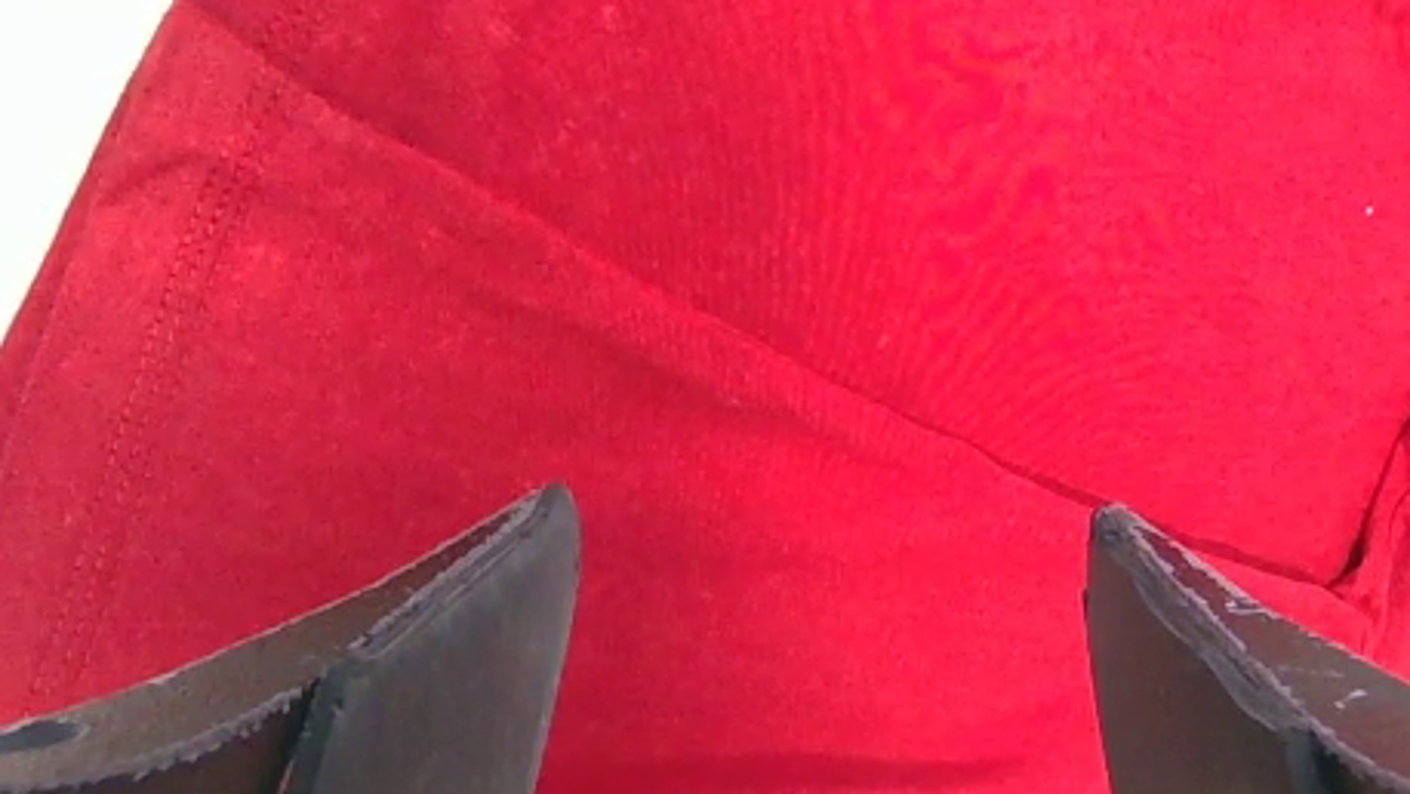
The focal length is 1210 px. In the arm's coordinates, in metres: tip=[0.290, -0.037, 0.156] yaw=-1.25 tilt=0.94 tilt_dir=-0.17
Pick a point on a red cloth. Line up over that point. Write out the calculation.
Red cloth: at (835, 103)
Going straight down, the gripper lands at: (516, 416)
Offset right in the image ≈ 0.081 m
Offset up in the image ≈ 0.074 m
Image right, in the arm's axes = (cos(yaw), sin(yaw)) = (cos(-1.25), sin(-1.25)) = (0.315, -0.949)
Image up, in the arm's axes = (-sin(yaw), cos(yaw)) = (0.949, 0.315)
Move = offset right × image right + offset up × image up = 0.081 × (0.315, -0.949) + 0.074 × (0.949, 0.315) = (0.096, -0.054) m
Goal = tip + move = (0.290, -0.037) + (0.096, -0.054) = (0.386, -0.091) m
Length of the move = √(0.096² + (-0.054)²) = 0.110 m
Lined up to begin with (within 0.02 m)? 0.110 ≥ 0.02, so no
